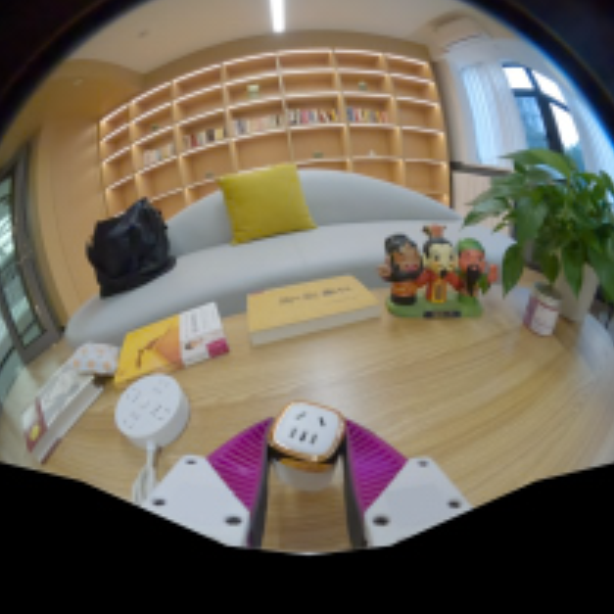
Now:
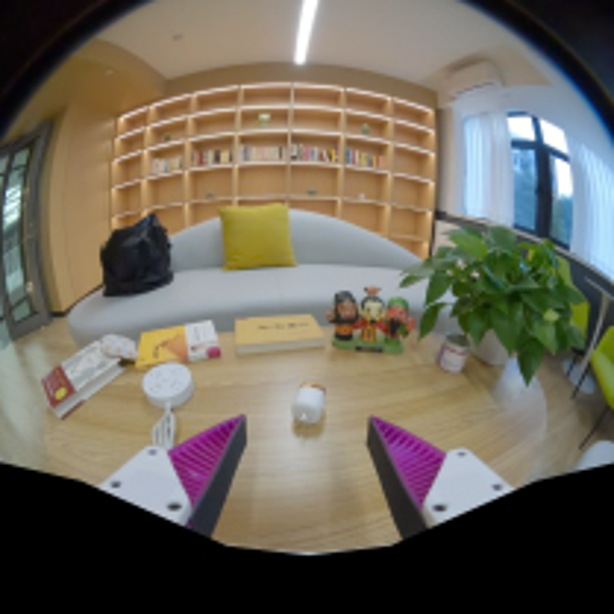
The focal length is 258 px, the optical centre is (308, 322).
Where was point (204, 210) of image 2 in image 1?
[206, 191]
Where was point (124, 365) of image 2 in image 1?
[102, 384]
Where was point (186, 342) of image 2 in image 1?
[179, 338]
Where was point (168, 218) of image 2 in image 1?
[168, 206]
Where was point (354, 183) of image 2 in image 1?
[361, 141]
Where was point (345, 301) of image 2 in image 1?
[402, 247]
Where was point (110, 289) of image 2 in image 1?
[104, 288]
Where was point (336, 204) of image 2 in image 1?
[346, 164]
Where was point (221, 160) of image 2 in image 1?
[216, 138]
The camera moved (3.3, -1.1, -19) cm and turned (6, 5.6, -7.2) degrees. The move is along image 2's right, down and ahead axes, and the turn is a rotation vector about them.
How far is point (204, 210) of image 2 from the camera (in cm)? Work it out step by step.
Same point in image 1: (206, 191)
Lens distortion: too large to triangulate
Estimated depth ≈ 250.2 cm
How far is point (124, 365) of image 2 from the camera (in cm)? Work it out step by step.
Same point in image 1: (102, 384)
Lens distortion: too large to triangulate
Estimated depth ≈ 45.9 cm
